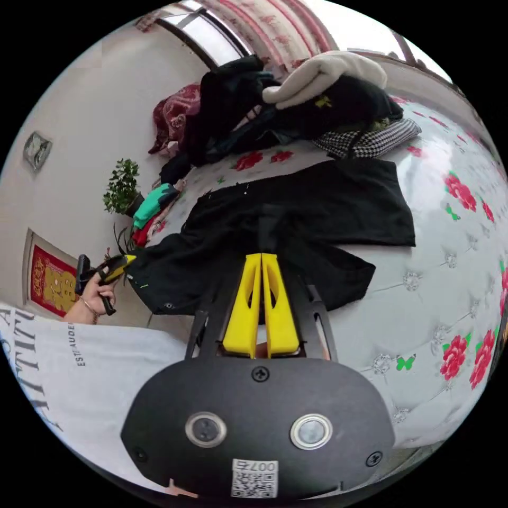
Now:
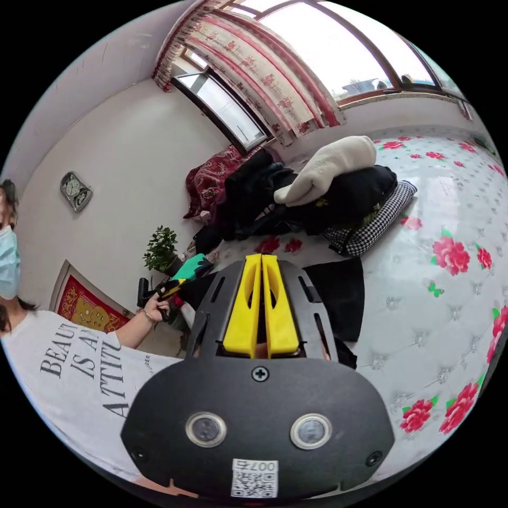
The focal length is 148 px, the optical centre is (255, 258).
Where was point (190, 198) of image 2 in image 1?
[157, 130]
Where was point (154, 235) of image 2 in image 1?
[114, 171]
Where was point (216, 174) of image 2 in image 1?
[189, 100]
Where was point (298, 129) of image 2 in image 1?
[291, 65]
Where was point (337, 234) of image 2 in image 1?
[340, 137]
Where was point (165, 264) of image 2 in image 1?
[126, 203]
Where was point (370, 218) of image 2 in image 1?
[380, 127]
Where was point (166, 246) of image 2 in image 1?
[127, 183]
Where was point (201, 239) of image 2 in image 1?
[168, 170]
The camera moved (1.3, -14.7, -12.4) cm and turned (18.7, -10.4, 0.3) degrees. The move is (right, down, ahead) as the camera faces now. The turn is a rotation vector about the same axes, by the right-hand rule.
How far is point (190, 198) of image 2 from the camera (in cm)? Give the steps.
Same point in image 1: (157, 130)
Lens distortion: too large to triangulate
Estimated depth ~ 153.4 cm
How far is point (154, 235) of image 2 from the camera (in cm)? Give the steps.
Same point in image 1: (114, 171)
Lens distortion: too large to triangulate
Estimated depth ~ 111.9 cm
